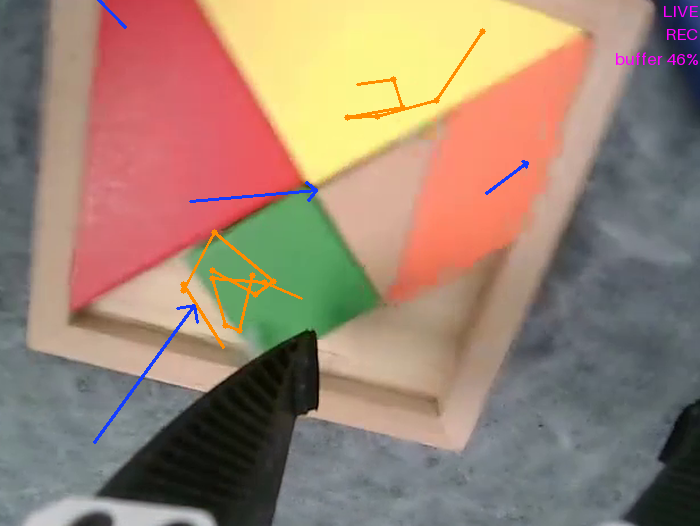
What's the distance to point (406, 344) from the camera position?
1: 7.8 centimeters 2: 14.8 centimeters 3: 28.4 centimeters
2

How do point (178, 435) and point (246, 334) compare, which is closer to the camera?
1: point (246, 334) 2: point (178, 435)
2

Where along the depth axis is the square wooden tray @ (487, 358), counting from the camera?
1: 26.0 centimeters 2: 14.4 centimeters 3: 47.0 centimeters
2

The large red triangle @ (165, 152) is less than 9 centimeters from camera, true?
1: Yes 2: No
2

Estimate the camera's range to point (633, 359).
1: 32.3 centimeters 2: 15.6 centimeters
2

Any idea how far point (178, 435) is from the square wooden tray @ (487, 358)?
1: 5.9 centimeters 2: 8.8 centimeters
2

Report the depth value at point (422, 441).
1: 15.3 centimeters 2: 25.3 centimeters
1

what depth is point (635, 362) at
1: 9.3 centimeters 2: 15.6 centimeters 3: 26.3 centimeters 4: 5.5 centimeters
2

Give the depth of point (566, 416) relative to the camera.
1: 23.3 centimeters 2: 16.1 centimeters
2

